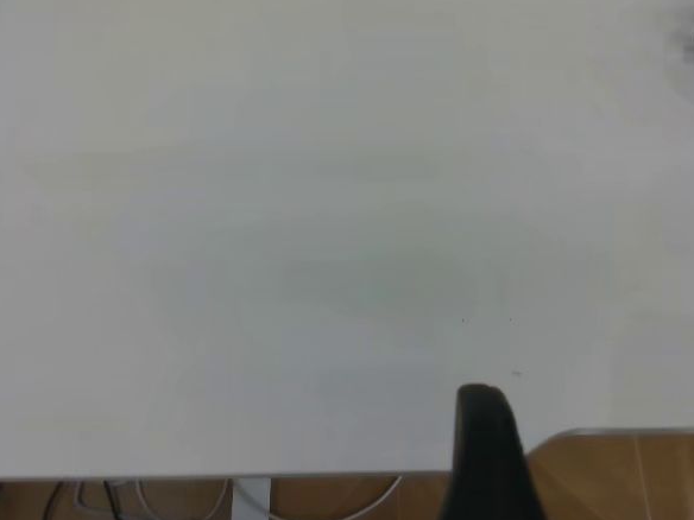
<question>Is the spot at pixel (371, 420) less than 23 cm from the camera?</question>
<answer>no</answer>
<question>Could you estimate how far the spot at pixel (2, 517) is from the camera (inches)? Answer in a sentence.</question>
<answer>Looking through the camera, the spot at pixel (2, 517) is about 48.2 in away.</answer>
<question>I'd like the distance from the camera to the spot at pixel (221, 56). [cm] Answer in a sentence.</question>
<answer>The spot at pixel (221, 56) is at a depth of 58.6 cm.</answer>
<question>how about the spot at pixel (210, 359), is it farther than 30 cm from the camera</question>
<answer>yes</answer>
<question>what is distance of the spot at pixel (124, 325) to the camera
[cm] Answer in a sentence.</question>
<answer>In camera coordinates, the spot at pixel (124, 325) has a depth of 49.3 cm.</answer>
